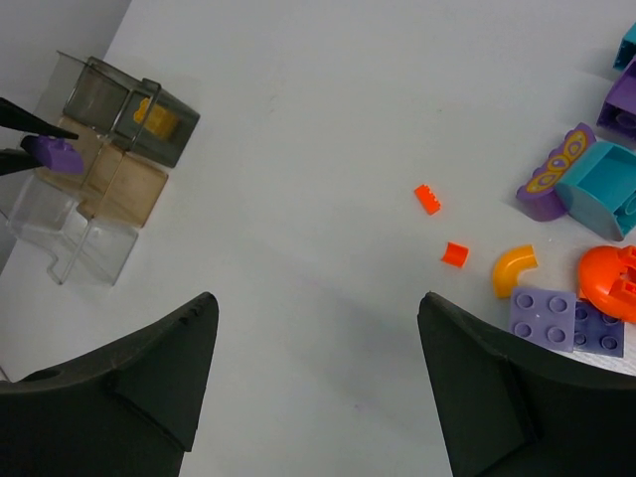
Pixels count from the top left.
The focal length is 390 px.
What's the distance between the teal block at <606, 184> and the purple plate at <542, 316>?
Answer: about 3.3 inches
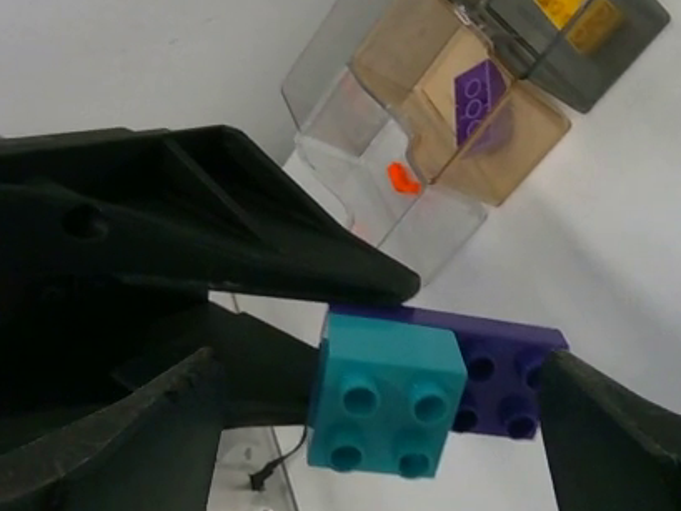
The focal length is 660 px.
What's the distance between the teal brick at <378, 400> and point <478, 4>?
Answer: about 16.6 inches
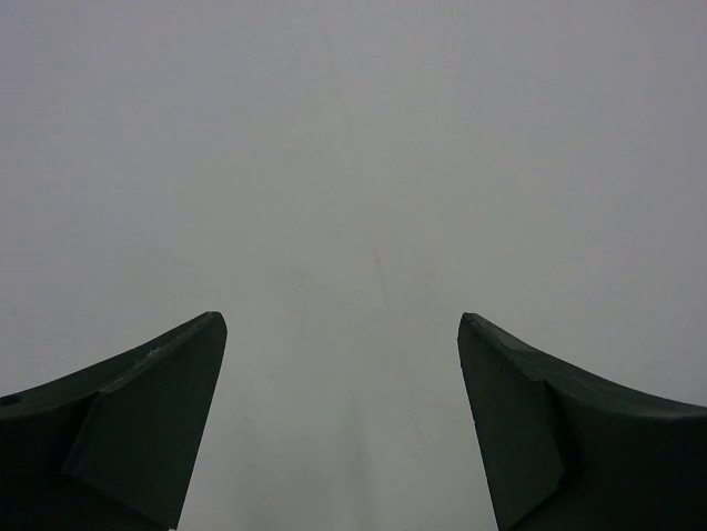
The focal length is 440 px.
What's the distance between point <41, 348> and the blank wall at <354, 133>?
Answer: about 10.7 inches
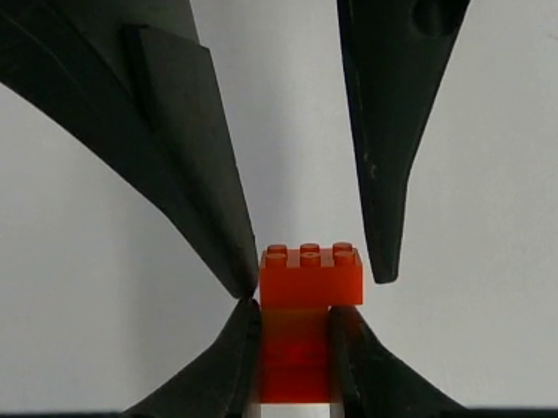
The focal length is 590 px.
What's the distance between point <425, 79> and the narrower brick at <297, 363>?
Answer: about 2.8 inches
